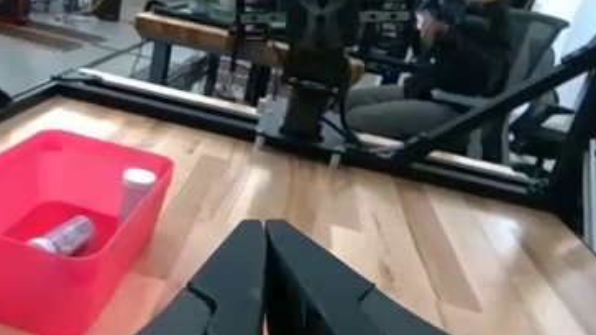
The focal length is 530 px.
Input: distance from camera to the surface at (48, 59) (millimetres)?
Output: 4035 millimeters
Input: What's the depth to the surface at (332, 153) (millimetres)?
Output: 764 millimeters
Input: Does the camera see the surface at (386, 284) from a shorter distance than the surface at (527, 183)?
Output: yes
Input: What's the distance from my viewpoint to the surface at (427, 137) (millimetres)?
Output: 773 millimeters
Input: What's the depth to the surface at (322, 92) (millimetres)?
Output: 760 millimeters
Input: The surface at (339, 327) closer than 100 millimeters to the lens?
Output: yes
